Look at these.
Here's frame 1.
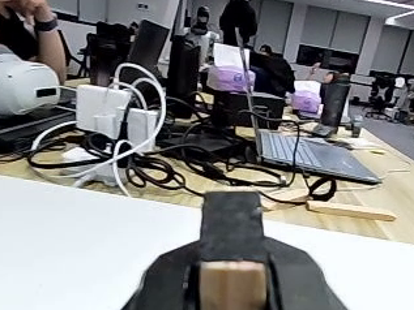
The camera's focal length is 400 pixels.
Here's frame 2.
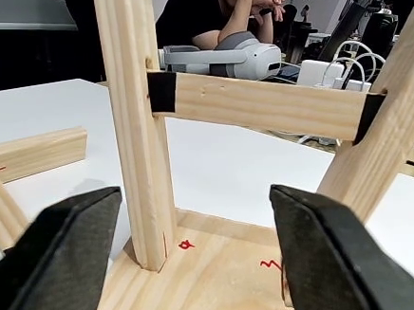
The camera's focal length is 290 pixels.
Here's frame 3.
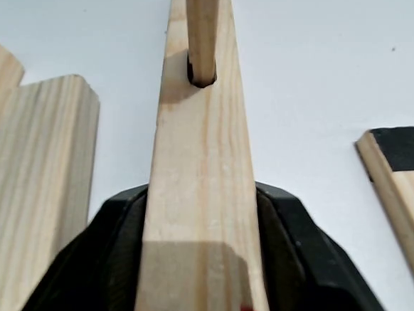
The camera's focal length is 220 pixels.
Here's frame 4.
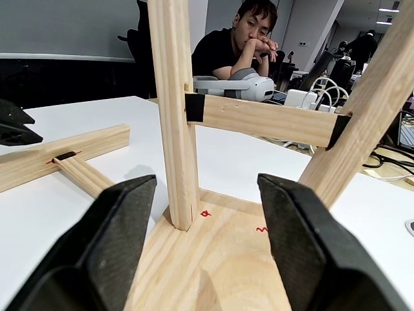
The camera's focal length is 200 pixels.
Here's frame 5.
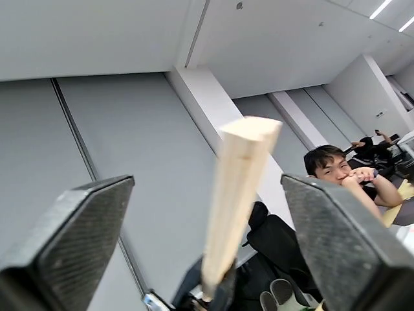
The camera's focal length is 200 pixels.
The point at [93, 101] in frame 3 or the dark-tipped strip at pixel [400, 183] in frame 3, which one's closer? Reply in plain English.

The dark-tipped strip at pixel [400, 183] in frame 3 is closer to the camera.

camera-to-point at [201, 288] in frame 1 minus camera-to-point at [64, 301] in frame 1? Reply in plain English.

Around -20.0 centimetres, I think.

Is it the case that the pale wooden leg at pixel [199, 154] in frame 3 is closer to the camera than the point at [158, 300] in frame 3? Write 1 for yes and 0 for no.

0

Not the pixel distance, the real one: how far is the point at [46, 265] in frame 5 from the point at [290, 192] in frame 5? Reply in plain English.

The distance is about 9.0 centimetres.

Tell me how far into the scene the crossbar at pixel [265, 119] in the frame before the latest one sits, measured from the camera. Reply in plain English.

Around 14.5 centimetres.

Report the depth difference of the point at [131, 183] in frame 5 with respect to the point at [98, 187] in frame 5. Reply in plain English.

Around 2.5 centimetres deeper.

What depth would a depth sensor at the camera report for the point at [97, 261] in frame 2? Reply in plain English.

It's about 7.9 centimetres away.

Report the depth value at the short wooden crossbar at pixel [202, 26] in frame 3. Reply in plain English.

Somewhere near 7.6 centimetres.

